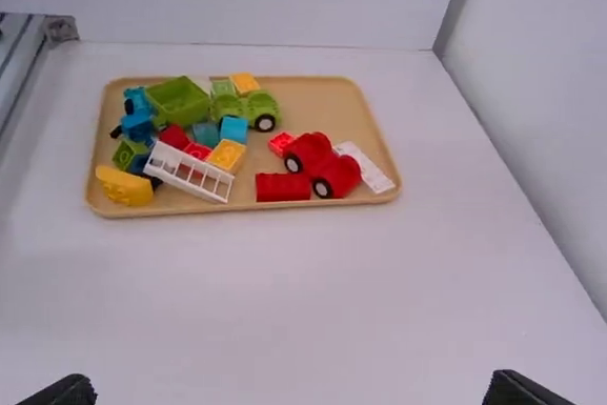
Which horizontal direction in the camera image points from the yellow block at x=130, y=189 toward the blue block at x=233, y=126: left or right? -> right
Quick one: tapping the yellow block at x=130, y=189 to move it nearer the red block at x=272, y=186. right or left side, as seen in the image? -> left
